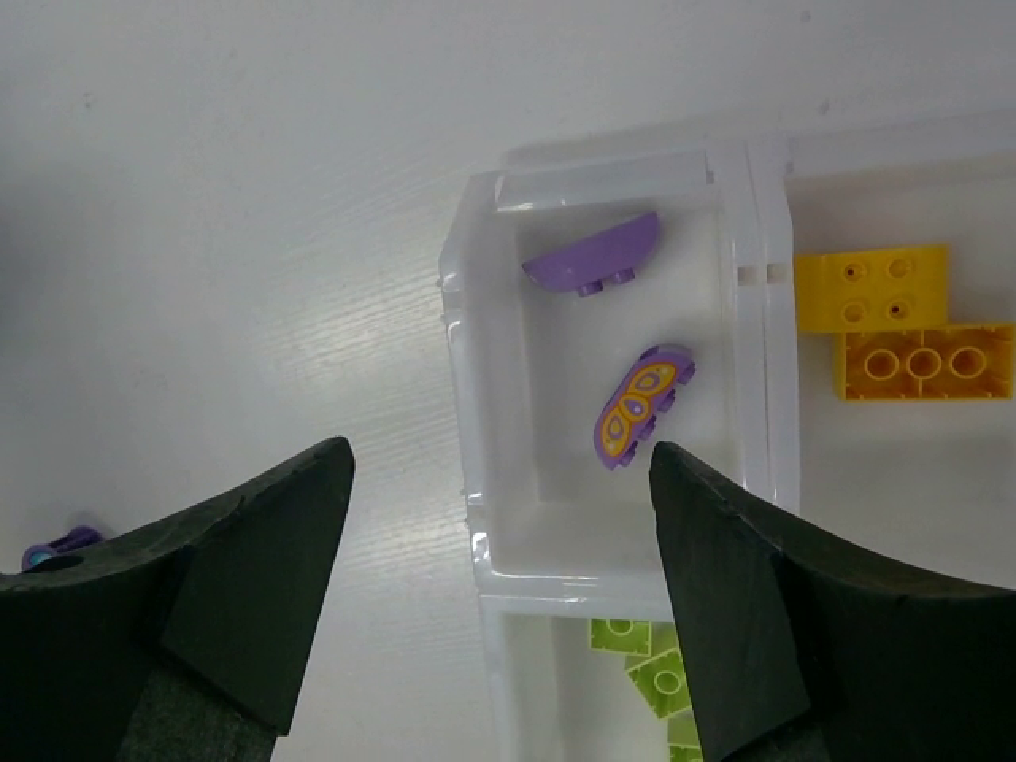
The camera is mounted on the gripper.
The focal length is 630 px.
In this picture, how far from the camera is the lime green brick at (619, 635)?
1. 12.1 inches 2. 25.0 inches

1

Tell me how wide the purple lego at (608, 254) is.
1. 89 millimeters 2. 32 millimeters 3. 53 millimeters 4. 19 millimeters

4

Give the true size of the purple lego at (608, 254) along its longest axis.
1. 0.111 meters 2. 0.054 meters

2

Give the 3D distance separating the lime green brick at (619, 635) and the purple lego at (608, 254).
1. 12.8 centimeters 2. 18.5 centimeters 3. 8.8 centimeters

2

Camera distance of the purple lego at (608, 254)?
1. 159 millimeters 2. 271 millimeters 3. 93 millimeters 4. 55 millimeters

2

